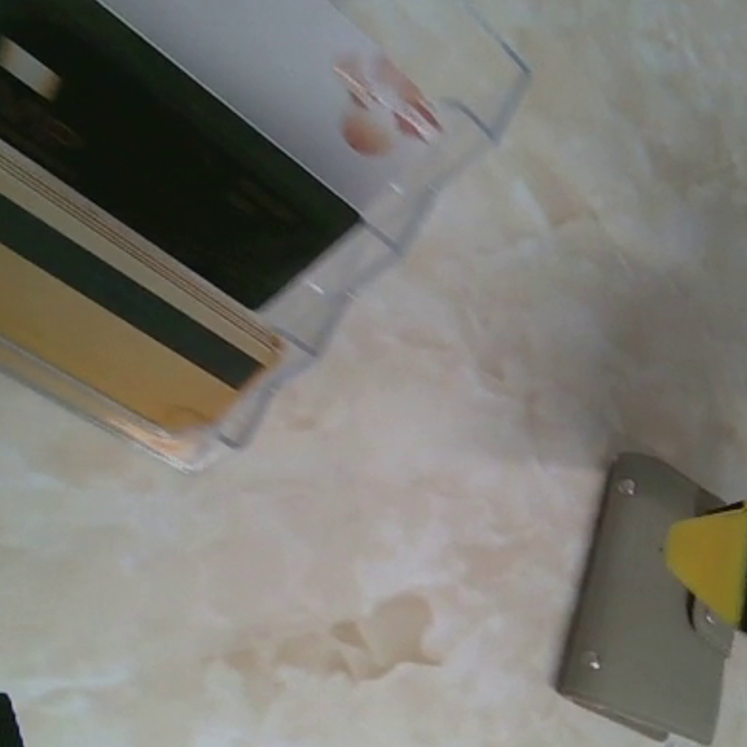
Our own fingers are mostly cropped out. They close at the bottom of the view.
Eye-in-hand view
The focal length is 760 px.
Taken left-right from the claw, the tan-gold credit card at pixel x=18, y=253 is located 85 millimeters to the left.
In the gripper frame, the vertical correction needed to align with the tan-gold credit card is 40 millimeters up.
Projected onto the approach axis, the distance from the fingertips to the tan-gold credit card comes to 106 millimeters.
